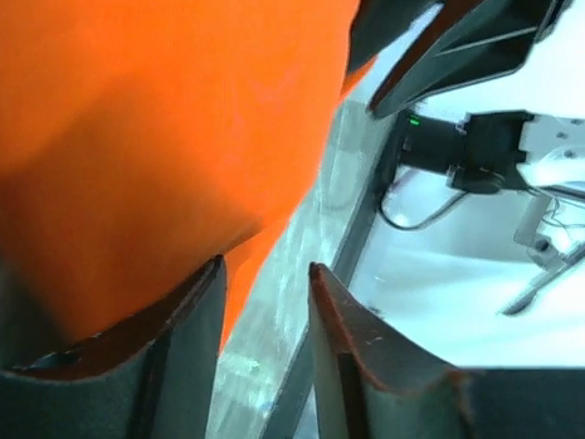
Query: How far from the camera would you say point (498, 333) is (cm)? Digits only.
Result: 123
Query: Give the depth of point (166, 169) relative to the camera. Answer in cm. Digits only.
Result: 12
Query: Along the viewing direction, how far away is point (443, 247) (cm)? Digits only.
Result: 121
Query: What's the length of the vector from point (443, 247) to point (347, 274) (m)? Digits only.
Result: 0.77
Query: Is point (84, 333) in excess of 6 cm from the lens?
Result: yes
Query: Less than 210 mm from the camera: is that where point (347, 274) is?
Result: no
